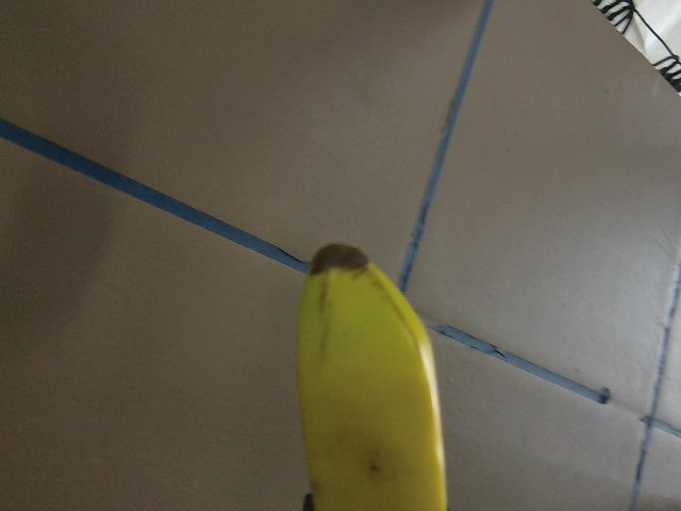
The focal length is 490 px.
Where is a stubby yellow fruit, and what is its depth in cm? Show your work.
Location: (367, 385)
Edges: (299, 385), (434, 373)
Apparent span = sqrt((434 - 299)^2 + (385 - 373)^2) = 136 px
True span: about 3.7 cm
Depth = focal length * true span / apparent span = 490 * 3.7 / 136 = 13.3 cm
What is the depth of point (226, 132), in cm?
35.2
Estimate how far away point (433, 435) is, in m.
0.130
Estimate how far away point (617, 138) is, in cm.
56.3
